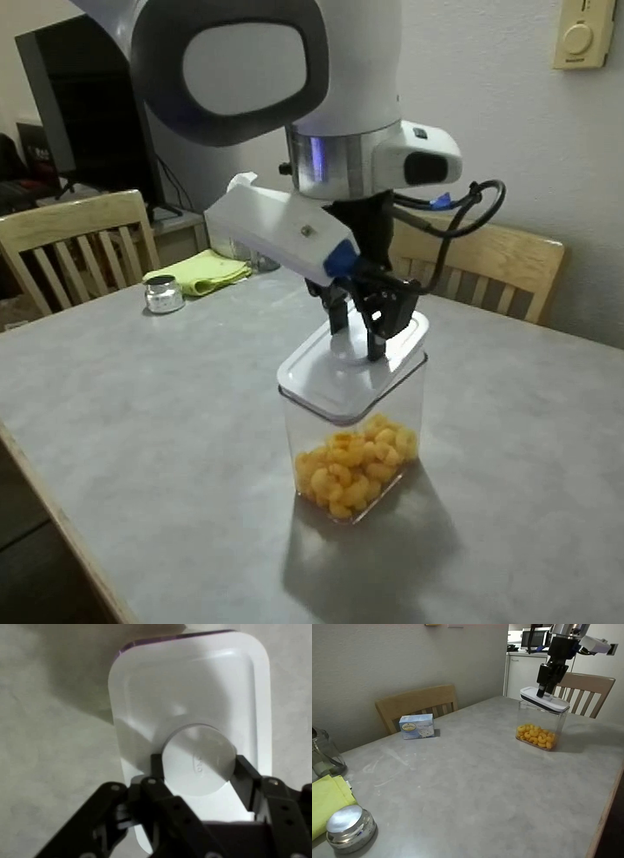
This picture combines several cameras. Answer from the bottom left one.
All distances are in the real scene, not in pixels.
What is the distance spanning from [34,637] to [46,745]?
152mm

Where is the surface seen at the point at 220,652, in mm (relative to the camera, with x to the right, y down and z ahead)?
(43, -58, 159)

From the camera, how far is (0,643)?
0.951ft

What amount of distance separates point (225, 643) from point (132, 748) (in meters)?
0.097

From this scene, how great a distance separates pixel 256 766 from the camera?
0.178 meters

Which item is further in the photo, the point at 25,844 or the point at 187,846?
the point at 25,844

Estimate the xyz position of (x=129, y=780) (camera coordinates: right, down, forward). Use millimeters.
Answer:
(-20, 30, 181)

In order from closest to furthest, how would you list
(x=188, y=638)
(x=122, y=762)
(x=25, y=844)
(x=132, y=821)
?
(x=132, y=821) < (x=188, y=638) < (x=122, y=762) < (x=25, y=844)

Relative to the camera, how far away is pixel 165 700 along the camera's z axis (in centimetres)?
16.8

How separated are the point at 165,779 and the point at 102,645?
21.0 cm

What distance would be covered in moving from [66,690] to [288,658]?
1.004 ft

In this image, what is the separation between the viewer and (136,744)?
0.176 metres

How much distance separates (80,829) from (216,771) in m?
0.105

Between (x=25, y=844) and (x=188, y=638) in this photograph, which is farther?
(x=25, y=844)

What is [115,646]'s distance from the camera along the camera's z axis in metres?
0.301

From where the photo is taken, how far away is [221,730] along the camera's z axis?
0.172 metres

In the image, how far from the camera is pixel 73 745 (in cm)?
36.3

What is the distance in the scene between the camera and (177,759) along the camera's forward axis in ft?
0.542

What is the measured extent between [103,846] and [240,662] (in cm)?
13.9

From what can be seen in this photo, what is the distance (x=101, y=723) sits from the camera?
1.150 feet

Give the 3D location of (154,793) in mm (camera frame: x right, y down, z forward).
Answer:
(-1, 25, 113)

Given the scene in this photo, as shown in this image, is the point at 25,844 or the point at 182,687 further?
the point at 25,844

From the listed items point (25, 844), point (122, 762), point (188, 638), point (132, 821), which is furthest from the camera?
point (25, 844)
